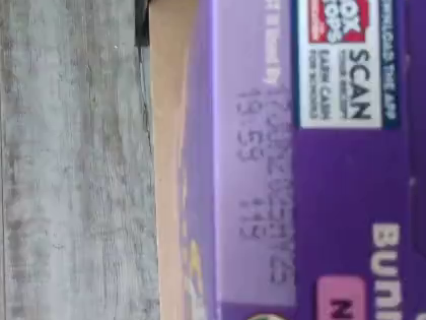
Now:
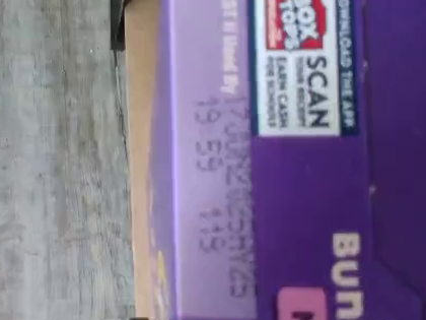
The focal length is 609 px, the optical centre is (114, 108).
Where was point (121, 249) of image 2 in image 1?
[145, 243]
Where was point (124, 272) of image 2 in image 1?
[148, 267]
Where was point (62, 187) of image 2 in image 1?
[87, 182]
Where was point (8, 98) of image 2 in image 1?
[34, 94]
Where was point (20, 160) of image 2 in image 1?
[46, 155]
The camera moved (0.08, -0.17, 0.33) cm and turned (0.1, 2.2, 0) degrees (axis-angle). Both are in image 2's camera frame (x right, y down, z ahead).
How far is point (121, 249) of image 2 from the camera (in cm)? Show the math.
Match in image 1: (145, 243)
Lens distortion: small
Without the rotation = (145, 243) rotated by (-0.1, -2.2, 0) degrees = (122, 244)
Disparity in y = 244 - 249 = -5 px, too small to triangulate
Estimated depth ≈ 36.4 cm
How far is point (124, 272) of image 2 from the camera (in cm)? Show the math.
Match in image 1: (148, 267)
Lens distortion: small
Without the rotation = (148, 267) rotated by (-0.1, -2.2, 0) degrees = (125, 268)
Disparity in y = 268 - 272 = -4 px, too small to triangulate
Estimated depth ≈ 36.2 cm
